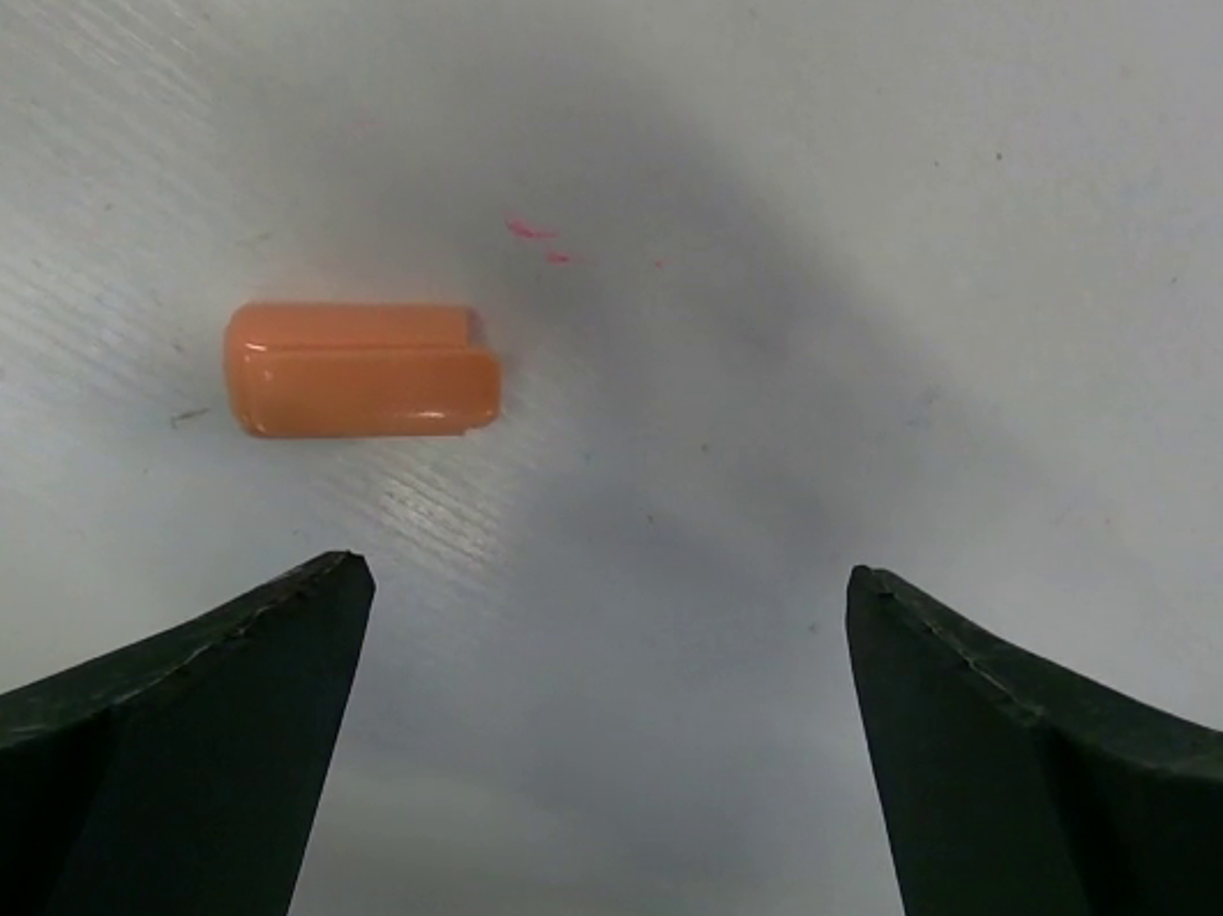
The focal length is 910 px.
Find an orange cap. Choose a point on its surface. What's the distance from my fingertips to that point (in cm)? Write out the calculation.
Where the fingertips would meet: at (599, 582), depth ≈ 14.9 cm
Orange cap: at (358, 365), depth ≈ 15.2 cm
Forward = object depth − fingertip depth = 15.2 − 14.9 = 0.3 cm
Right of the fingertips ≈ -4.1 cm
Down from the fingertips ≈ -3.6 cm
Distance = √(forward² + right² + down²) = √(0.3² + (-4.1)² + (-3.6)²) = 5.5 cm
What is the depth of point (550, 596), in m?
0.199
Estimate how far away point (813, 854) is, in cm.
26.1
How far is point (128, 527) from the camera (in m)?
0.168
